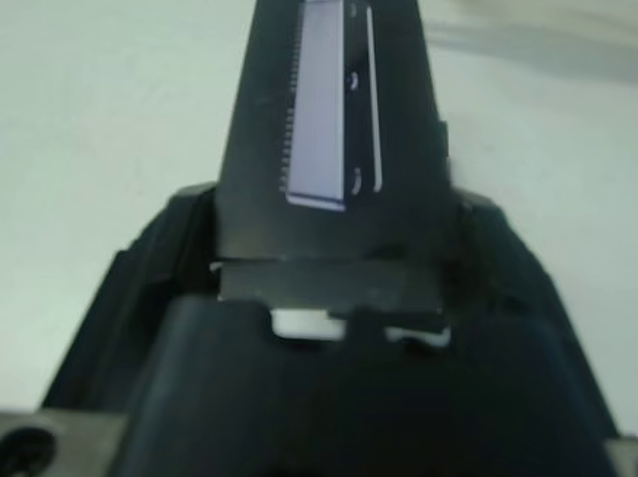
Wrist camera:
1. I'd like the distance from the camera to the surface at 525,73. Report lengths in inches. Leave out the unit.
11.1
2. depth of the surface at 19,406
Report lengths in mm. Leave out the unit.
154
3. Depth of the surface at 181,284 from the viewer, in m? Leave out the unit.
0.078
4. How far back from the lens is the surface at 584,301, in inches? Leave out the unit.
7.5
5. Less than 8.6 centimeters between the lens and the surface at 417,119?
No
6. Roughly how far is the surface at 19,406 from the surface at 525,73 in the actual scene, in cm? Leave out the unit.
32.2
